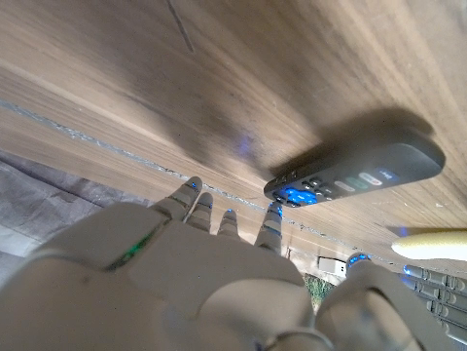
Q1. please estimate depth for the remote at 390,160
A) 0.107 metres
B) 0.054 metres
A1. A

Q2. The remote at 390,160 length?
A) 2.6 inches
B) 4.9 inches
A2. B

